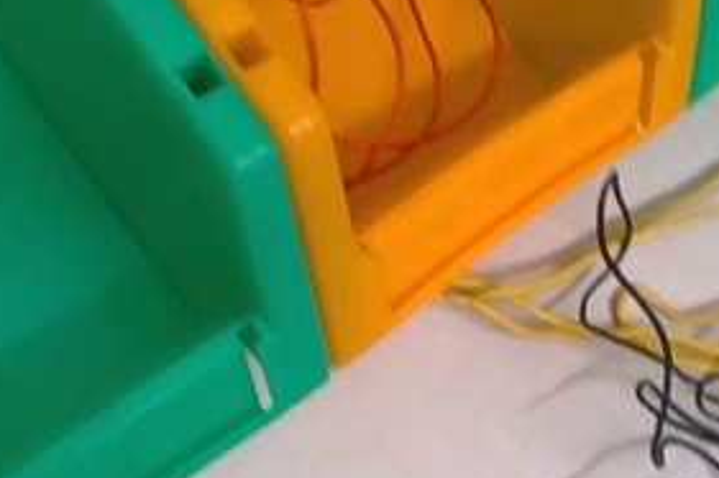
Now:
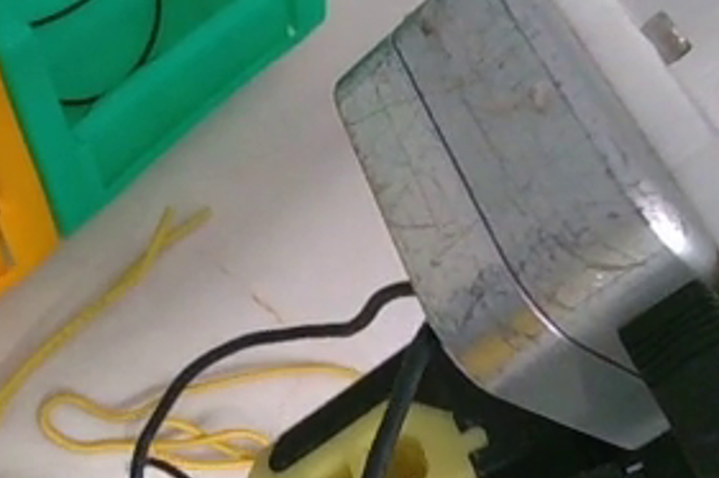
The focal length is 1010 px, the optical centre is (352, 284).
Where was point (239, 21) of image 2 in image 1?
out of view
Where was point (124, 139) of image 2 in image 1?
out of view
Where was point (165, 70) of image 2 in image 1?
out of view
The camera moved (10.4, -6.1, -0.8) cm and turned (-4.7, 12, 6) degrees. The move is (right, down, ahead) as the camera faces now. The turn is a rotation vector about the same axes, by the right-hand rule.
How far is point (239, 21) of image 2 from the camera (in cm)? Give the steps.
Match in image 1: out of view, so can't triangulate
Depth ≈ 30.3 cm
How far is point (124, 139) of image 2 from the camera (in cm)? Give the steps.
Match in image 1: out of view, so can't triangulate
Depth ≈ 28.1 cm
